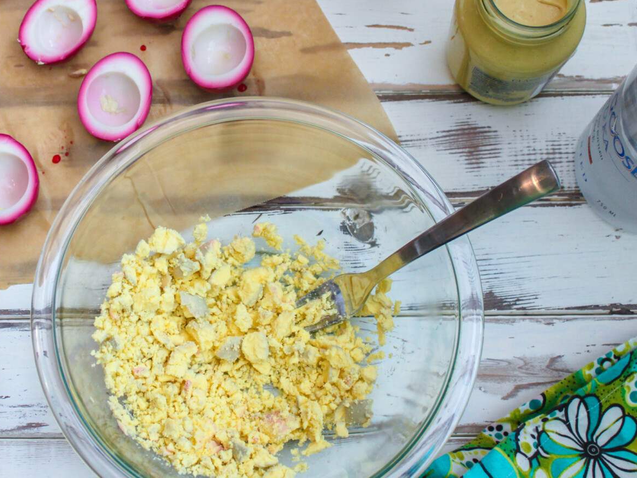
**Question:** Can you estimate how far the pink egg shell-shaped half at pixel column 0, row 181 is from the metal fork at pixel column 434, row 238? (Unit: m) Return JSON.
**Answer:** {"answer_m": 0.294}

**Question:** What depth would a depth sensor at the camera report for the metal fork? (Unit: m) Return JSON.
**Answer:** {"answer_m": 0.386}

**Question:** Does the pink egg shell-shaped half at pixel column 0, row 181 fall at a range of less than 0.2 m from the camera? Return JSON.
**Answer:** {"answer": false}

**Question:** Looking at this photo, what's the depth of the jar with creamy yellow sauce at pixel column 515, row 24? (Unit: m) Return JSON.
**Answer:** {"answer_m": 0.423}

**Question:** Tell me the distance between the camera and point column 601, row 264. (Unit: m) Return JSON.
**Answer:** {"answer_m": 0.504}

**Question:** How far is point column 606, row 367 to the jar with creamy yellow sauce at pixel column 515, row 24? (Unit: m) Return JSON.
**Answer:** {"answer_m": 0.227}

**Question:** Estimate the distance between the camera and point column 275, row 293. (Unit: m) Return JSON.
**Answer:** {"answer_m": 0.465}

**Question:** Estimate the distance between the camera and point column 606, row 367. (Unit: m) Return JSON.
**Answer:** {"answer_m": 0.488}

